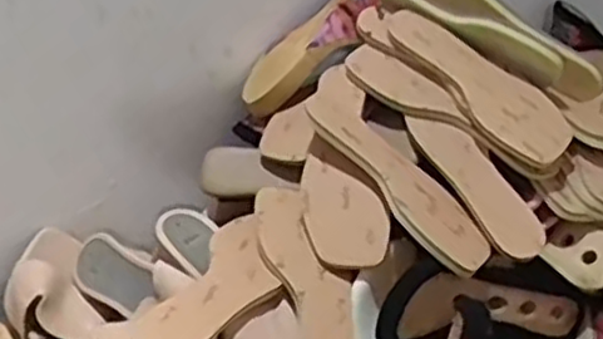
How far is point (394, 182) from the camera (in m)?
0.774
